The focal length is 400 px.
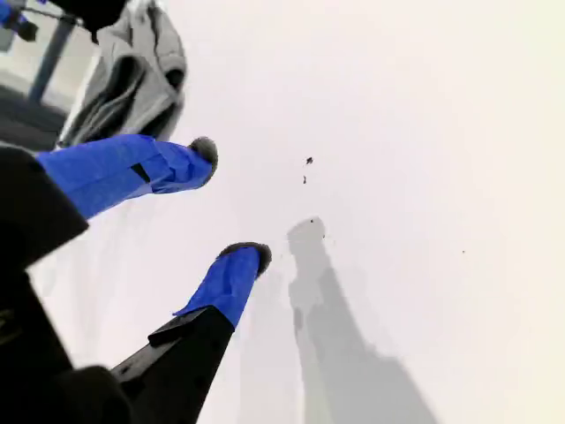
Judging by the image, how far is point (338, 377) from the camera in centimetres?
13.1

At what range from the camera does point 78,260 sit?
0.364 metres

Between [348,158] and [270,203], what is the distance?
0.044 m

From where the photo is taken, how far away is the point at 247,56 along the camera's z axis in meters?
0.235

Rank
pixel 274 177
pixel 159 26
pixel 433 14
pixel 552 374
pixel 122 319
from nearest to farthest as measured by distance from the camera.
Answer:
pixel 552 374
pixel 433 14
pixel 274 177
pixel 122 319
pixel 159 26

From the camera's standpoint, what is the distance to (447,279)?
115 mm

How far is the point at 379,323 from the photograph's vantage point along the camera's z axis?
0.126 meters

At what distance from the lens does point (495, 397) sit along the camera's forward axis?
0.322ft

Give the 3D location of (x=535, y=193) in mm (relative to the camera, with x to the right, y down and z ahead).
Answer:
(65, -5, 105)

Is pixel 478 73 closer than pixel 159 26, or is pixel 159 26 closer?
pixel 478 73

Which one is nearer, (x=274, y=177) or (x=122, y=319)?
(x=274, y=177)

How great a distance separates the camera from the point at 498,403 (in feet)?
0.319

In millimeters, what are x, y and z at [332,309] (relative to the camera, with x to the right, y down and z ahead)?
(16, 35, 141)

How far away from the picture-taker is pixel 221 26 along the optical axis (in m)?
0.273

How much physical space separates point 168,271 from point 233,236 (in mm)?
61

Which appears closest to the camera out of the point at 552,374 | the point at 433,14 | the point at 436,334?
the point at 552,374

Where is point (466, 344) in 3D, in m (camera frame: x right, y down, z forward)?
(0.048, 0.035, 0.106)

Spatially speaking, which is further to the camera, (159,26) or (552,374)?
(159,26)

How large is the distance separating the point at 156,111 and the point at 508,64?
10.10 inches

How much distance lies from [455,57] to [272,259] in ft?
0.334

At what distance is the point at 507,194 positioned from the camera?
0.110m

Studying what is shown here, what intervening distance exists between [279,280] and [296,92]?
0.089 meters

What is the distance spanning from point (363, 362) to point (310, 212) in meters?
0.061
